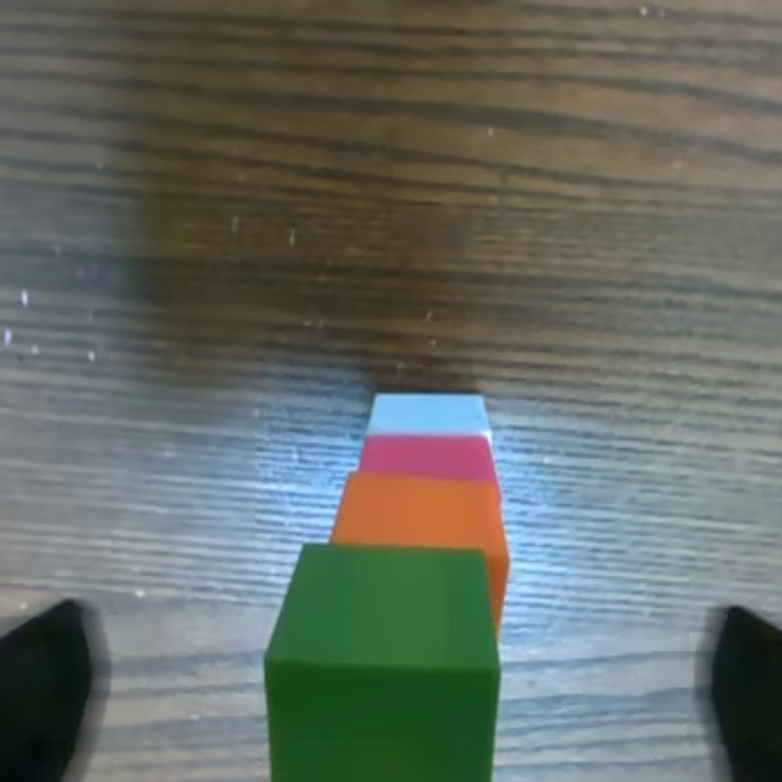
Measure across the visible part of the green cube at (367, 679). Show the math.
Real size ≈ 2.6 cm
Edges: (265, 679), (498, 679)
Apparent size = 498 - 265 = 233 px
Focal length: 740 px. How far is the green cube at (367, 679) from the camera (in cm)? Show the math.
Depth = focal length * real size / apparent size = 740 * 2.6 / 233 = 8.3 cm
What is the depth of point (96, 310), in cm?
17.4
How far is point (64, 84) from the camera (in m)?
0.159
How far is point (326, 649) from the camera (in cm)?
8.5
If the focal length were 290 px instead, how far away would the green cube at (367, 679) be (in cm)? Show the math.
Depth = focal length * real size / apparent size = 290 * 2.6 / 233 = 3.2 cm
